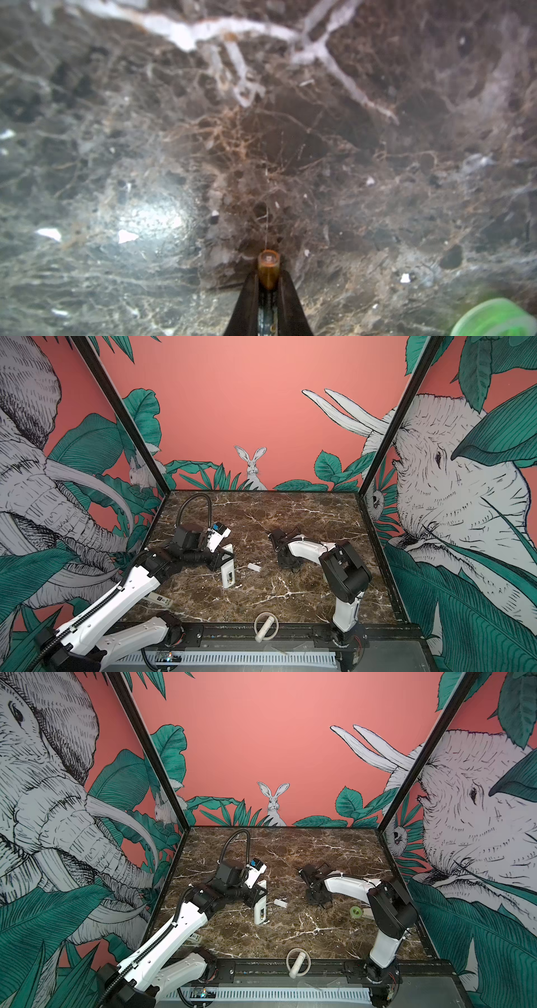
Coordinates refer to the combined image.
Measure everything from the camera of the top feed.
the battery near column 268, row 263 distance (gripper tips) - 0.5 inches
